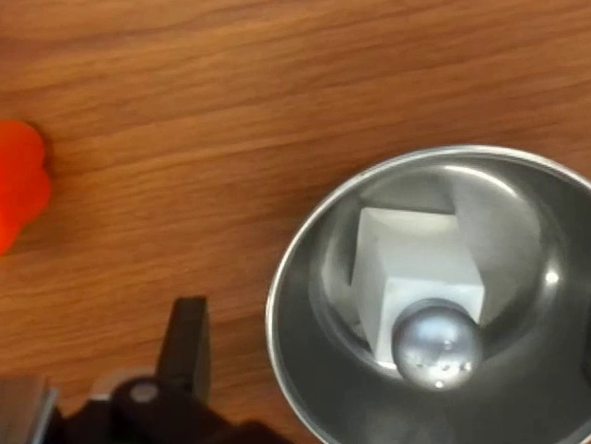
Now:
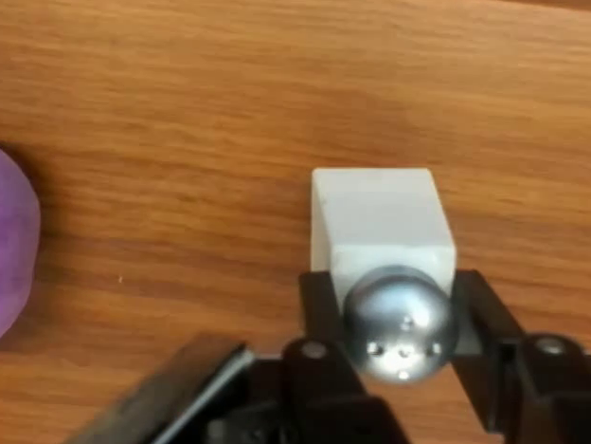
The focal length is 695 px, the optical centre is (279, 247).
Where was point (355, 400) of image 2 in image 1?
on the gripper
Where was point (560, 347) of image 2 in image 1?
on the gripper
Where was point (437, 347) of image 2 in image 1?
moved
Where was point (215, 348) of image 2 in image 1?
on the gripper
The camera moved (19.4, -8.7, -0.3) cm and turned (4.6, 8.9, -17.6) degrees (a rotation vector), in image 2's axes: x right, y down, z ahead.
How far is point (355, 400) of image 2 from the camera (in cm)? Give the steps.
In image 1: it moves with the camera, so can't triangulate
Depth by eye ≈ 10.7 cm
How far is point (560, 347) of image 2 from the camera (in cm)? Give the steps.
In image 1: it moves with the camera, so can't triangulate
Depth by eye ≈ 13.1 cm
